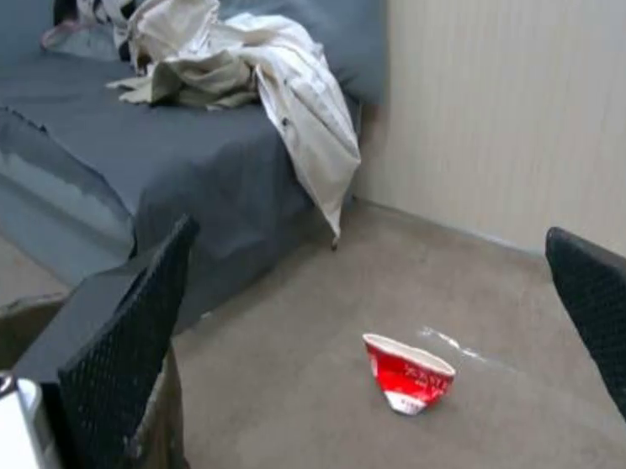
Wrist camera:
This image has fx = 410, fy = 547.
The distance from the camera to the surface at (x=298, y=89) is 98.0 centimeters.
From the viewpoint of this photo, the surface at (x=292, y=80) is 98.6 centimeters away.
Seen from the camera, the surface at (x=415, y=23) lies at a depth of 112.8 centimeters.
A string stretched from the surface at (x=292, y=80) to the surface at (x=419, y=71) would measure 39.4 centimeters.
Going straight from the surface at (x=298, y=89) to the surface at (x=172, y=400) covers 69.9 centimeters.
